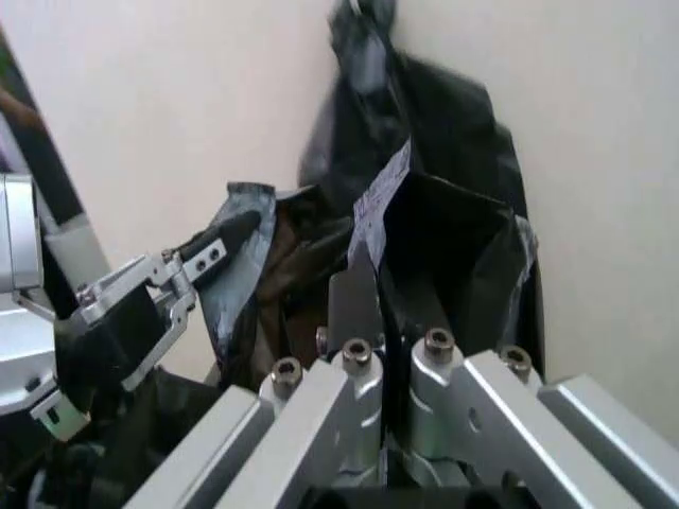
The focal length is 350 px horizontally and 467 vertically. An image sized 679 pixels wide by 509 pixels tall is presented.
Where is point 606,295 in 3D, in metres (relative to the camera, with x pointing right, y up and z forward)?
(0.353, -0.037, 0.446)

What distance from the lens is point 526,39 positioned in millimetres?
380

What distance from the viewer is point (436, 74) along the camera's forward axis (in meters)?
0.391

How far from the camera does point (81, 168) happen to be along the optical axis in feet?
2.084

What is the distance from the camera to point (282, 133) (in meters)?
0.501

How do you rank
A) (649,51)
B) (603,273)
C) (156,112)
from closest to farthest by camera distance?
1. (649,51)
2. (603,273)
3. (156,112)

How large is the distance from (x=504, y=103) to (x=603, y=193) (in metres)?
0.143

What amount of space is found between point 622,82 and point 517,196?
133 mm

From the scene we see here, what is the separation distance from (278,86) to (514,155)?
0.314 meters

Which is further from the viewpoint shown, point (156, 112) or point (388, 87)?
point (156, 112)

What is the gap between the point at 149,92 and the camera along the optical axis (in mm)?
542

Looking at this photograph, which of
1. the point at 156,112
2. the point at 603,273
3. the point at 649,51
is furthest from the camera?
the point at 156,112

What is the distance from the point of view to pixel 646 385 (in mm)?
470

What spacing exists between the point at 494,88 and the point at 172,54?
45.0 cm

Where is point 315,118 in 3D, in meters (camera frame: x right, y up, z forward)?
(-0.028, 0.145, 0.479)

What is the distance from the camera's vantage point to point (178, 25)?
491 millimetres

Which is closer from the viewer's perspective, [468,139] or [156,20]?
[468,139]

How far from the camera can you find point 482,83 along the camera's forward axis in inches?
16.02

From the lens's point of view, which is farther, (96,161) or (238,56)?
(96,161)

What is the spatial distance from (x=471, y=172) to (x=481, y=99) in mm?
62

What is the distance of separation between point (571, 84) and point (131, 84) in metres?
0.616

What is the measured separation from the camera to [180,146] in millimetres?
559

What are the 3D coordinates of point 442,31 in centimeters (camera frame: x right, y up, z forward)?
(12.5, 19.8, 40.2)
